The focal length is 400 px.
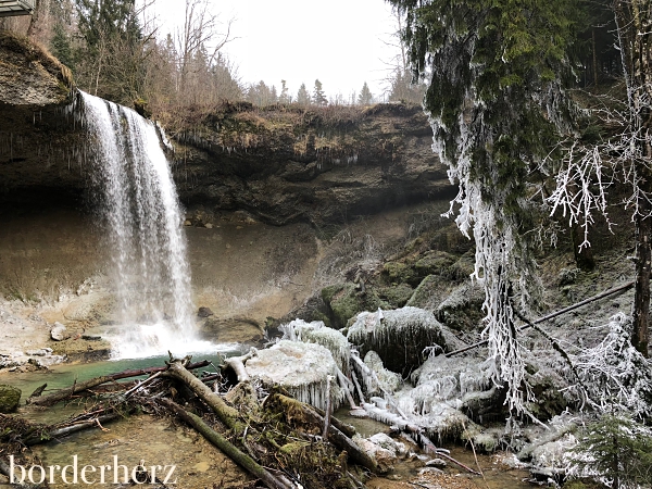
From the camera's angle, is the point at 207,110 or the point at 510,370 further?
the point at 207,110

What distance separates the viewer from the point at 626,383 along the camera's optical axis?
15.8 ft

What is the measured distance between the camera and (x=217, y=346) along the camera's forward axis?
14.8 m

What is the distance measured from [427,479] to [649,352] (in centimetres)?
346

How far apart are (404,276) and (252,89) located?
16668mm

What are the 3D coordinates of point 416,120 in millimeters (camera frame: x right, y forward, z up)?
(4281, 19062, 5871)

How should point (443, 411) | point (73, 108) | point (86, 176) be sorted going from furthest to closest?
point (86, 176) → point (73, 108) → point (443, 411)

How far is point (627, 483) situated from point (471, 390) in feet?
11.3

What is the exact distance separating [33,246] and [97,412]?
14730 millimetres

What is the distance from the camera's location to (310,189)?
20.2 m

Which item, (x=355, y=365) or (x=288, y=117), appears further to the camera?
(x=288, y=117)

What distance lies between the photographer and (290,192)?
20.2 metres

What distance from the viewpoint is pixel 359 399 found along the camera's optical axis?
7301 mm

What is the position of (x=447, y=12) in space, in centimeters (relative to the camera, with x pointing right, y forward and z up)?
(158, 528, 303)

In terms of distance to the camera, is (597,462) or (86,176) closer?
(597,462)

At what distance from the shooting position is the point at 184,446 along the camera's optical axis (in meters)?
3.80

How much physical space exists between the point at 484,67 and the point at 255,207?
16.2 m

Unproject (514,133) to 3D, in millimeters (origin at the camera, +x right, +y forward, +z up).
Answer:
(2353, 5043, 1390)

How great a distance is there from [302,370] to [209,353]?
7.64 meters

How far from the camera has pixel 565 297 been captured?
8.08 meters

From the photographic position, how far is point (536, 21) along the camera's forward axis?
501 cm

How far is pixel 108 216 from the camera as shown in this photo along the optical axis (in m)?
16.8

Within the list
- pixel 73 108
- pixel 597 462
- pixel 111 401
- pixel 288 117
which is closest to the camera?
pixel 597 462
